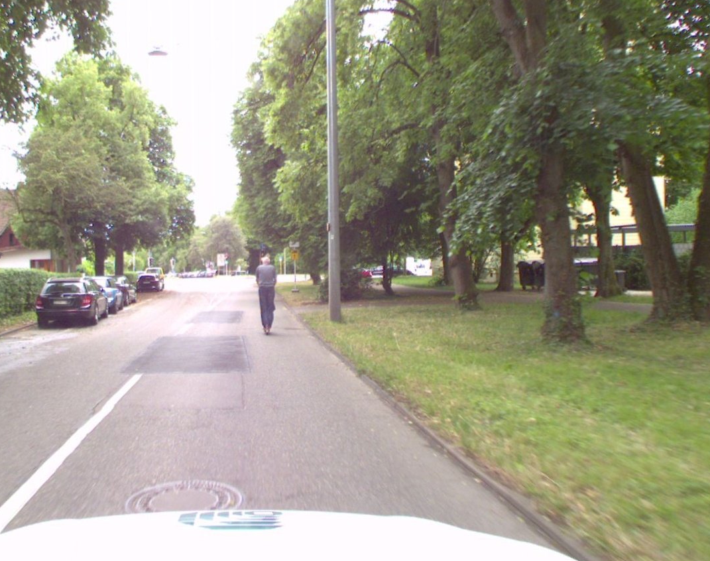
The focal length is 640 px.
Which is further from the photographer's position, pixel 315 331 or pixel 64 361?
pixel 315 331

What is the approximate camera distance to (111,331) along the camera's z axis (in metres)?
16.0

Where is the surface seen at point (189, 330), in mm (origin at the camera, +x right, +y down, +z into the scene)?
(-4477, 1301, 16418)

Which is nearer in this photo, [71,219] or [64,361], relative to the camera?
[64,361]

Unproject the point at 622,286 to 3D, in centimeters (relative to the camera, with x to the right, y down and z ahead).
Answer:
(1080, 21, 3033)

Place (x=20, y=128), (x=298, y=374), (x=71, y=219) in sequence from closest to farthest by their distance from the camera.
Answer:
(x=298, y=374) → (x=20, y=128) → (x=71, y=219)

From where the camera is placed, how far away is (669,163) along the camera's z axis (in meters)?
26.3

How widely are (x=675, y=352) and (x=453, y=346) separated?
3355 mm

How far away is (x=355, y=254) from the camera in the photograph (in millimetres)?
28200

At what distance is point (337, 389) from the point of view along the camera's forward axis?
330 inches

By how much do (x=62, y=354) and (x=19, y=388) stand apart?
3.64 m

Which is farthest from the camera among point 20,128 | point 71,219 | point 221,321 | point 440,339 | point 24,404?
point 71,219

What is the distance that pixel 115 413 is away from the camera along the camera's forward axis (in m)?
6.75

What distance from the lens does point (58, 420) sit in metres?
6.24

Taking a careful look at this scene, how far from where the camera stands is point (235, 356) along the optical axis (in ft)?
37.3

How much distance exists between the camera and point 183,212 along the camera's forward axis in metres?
45.3

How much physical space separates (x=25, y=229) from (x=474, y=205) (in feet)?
106

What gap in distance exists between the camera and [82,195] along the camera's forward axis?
28.7 meters

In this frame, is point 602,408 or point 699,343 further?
point 699,343

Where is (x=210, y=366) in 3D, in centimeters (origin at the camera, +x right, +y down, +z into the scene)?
(-239, 136, 1007)

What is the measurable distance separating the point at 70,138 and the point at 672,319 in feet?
84.6

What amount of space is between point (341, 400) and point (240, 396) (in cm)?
124

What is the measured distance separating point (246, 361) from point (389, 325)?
5.58 metres
